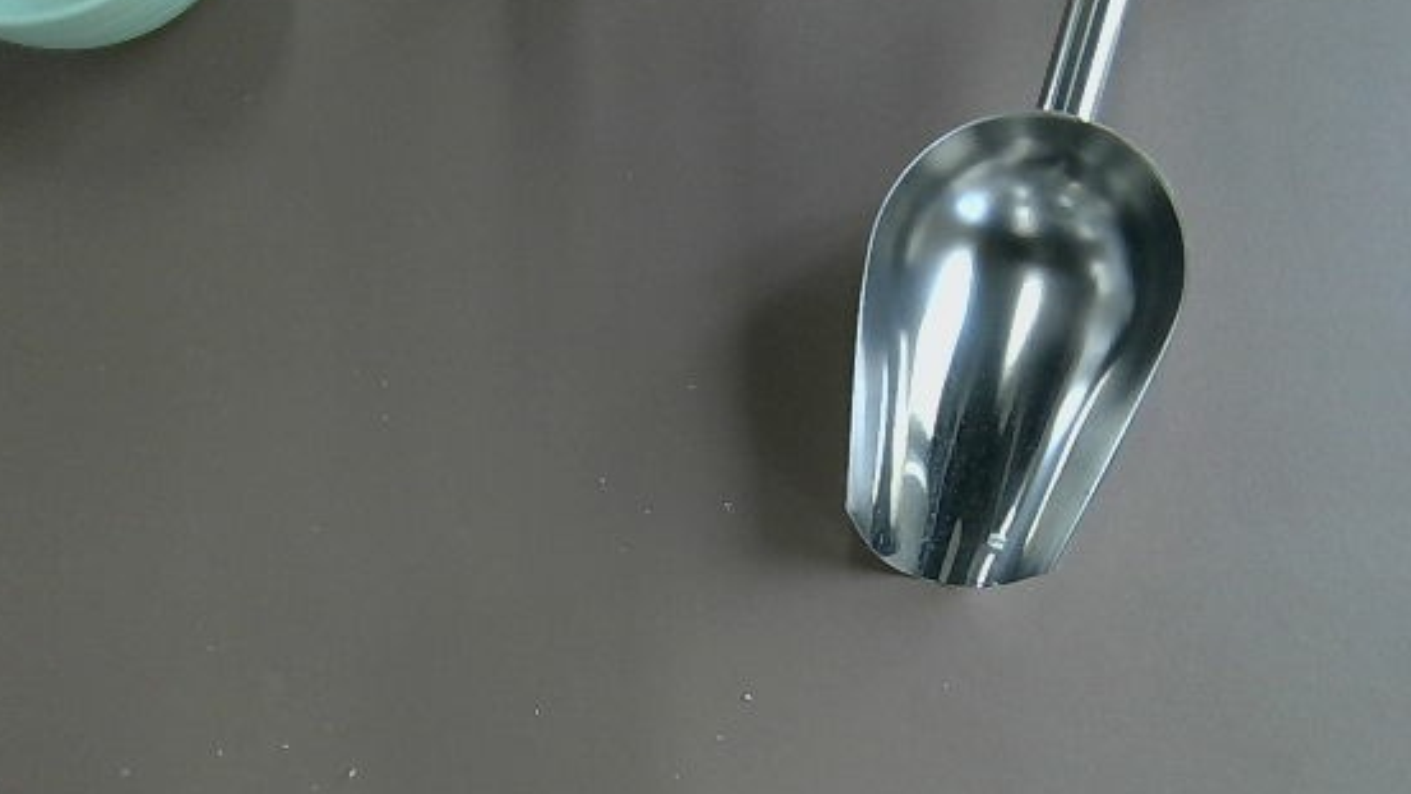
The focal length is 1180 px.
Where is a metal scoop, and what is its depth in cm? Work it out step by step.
Location: (1021, 289)
Edge pixels: (885, 201), (1182, 275)
Size in the image = sqrt((1182 - 885)^2 + (275 - 201)^2) = 306 px
Physical size: about 9.2 cm
Depth = focal length * physical size / size in the image = 1180 * 9.2 / 306 = 35.5 cm
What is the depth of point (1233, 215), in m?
0.396
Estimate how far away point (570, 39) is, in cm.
41.2
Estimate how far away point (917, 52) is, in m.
0.407
